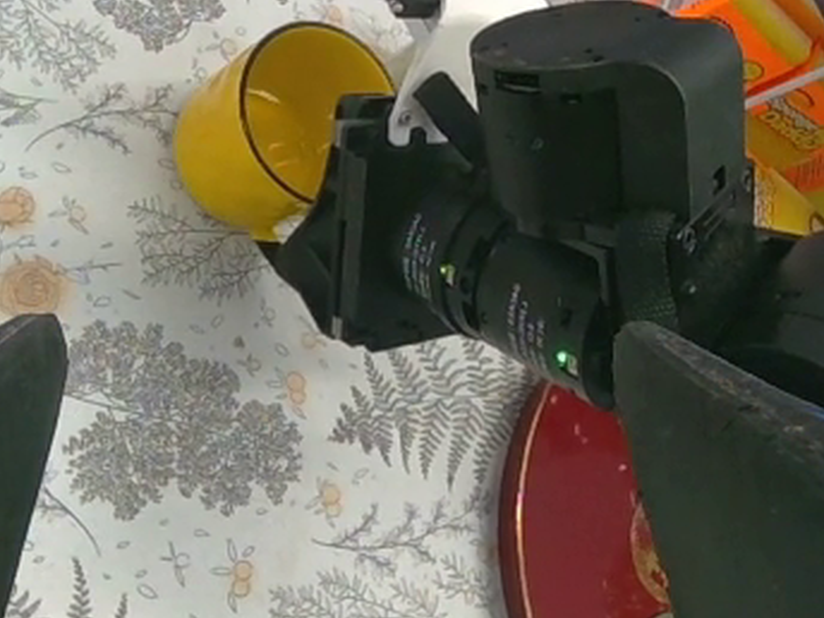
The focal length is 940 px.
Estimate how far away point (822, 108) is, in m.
0.625
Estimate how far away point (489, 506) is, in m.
0.536
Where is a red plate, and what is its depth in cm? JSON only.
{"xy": [585, 580], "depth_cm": 55.5}
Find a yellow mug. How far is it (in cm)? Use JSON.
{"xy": [307, 70], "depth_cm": 47.5}
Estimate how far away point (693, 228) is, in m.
0.252
